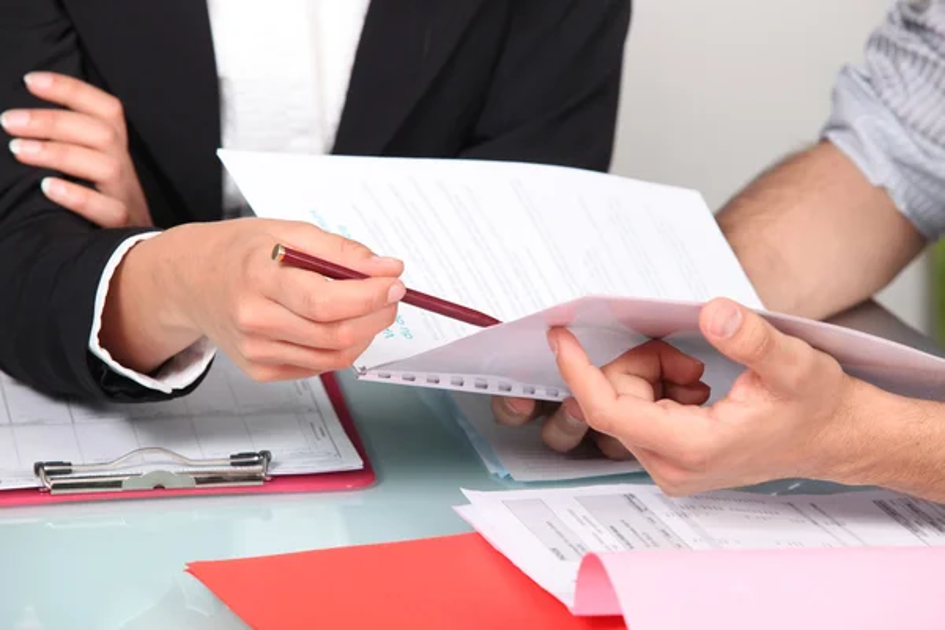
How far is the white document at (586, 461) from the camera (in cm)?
129.2
